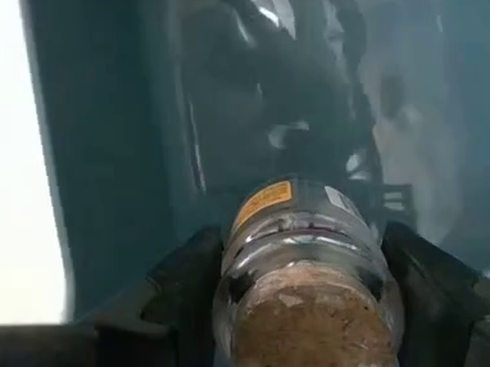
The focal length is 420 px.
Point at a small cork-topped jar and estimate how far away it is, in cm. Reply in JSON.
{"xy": [307, 312], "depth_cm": 7.3}
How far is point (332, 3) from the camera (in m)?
0.173
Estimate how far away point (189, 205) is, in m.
0.180
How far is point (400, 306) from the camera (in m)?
0.083
